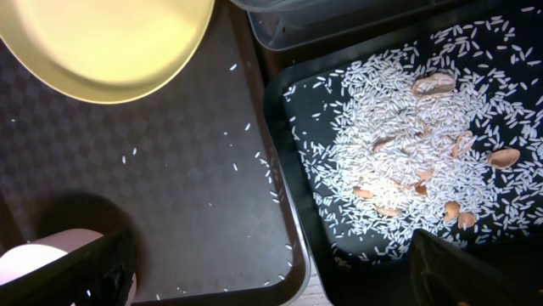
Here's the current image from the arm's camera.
please estimate depth for pixel (429, 224)
(in millimeters) Roughly is fine. Just the number.
Answer:
217
What's the depth to pixel (207, 19), in millimeters? Roughly is fine. Just the number.
Answer:
189
In this picture, how far from the camera is pixel (478, 154), in millimeters? Roughly is fine. Just the number.
Answer:
199
Can you tell how far pixel (139, 47) is from the camera, in millimeters? Roughly is fine. Just the number.
Answer:
216
Quick one: pixel (106, 247) or pixel (352, 16), which is farther out from the camera?
Answer:
pixel (352, 16)
